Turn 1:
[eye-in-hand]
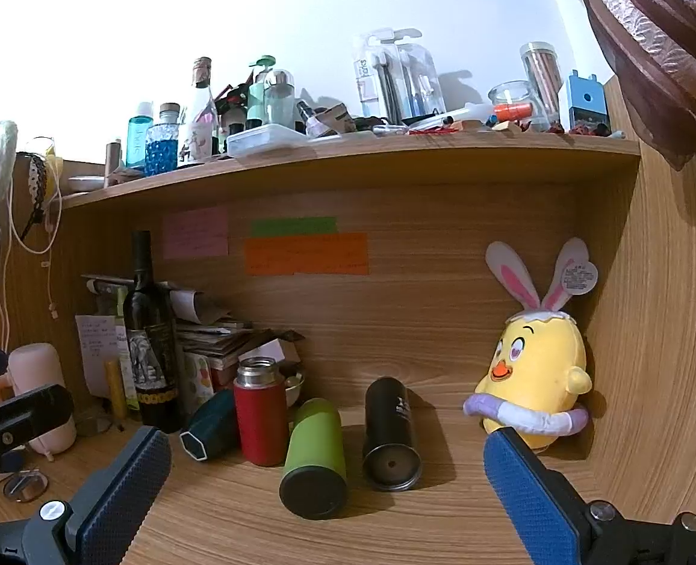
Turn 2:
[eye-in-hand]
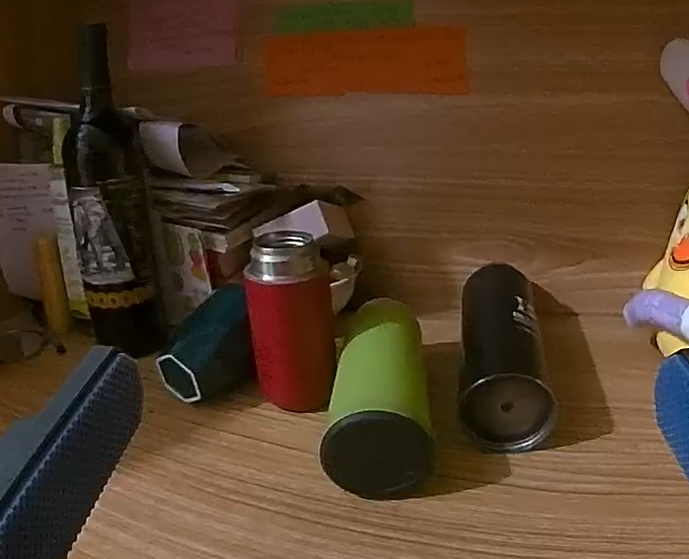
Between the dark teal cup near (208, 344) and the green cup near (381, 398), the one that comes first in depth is the green cup.
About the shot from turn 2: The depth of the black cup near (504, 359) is 385 millimetres.
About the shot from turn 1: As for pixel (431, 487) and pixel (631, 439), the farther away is pixel (431, 487).
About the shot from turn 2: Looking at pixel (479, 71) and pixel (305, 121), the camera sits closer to pixel (479, 71).
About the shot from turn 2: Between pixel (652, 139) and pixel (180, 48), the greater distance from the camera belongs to pixel (180, 48).
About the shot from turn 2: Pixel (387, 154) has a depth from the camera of 577 millimetres.
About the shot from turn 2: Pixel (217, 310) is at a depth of 475 millimetres.
